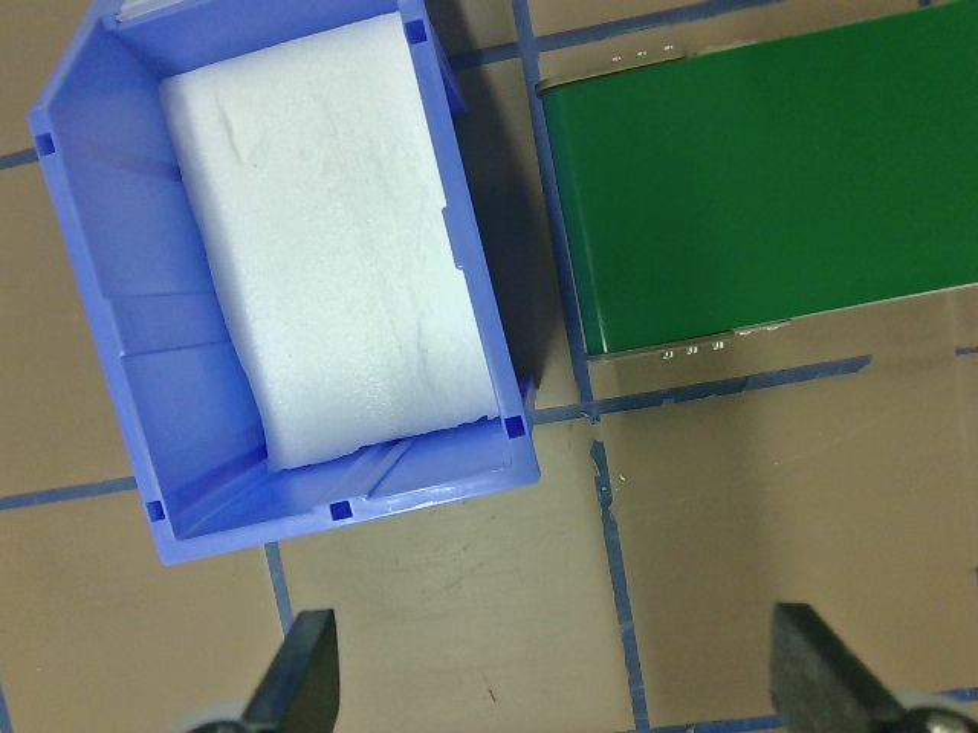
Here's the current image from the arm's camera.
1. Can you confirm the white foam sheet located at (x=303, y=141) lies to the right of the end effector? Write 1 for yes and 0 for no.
0
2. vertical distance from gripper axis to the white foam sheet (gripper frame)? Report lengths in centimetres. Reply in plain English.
That's 16.6 centimetres up, gripper frame.
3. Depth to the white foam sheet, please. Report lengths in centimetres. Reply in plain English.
43.9 centimetres from the camera.
